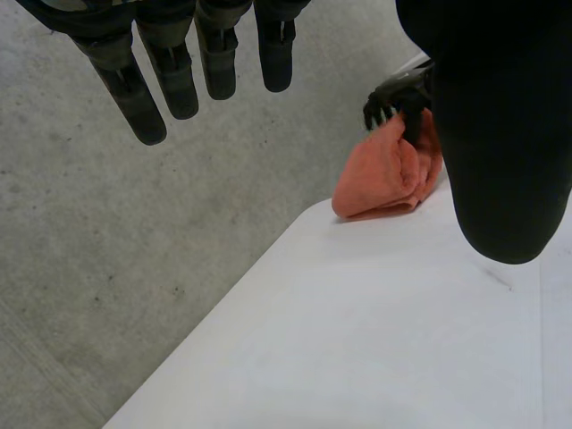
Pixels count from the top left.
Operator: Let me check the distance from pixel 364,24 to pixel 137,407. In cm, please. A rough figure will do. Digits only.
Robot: 162
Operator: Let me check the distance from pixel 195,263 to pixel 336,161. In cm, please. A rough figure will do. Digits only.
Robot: 61
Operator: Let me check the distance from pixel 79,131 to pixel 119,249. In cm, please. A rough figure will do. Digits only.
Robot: 21
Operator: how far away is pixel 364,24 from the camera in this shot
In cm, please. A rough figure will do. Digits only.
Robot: 153
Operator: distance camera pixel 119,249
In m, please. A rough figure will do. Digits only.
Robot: 0.59
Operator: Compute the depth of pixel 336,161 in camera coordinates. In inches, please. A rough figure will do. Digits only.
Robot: 44
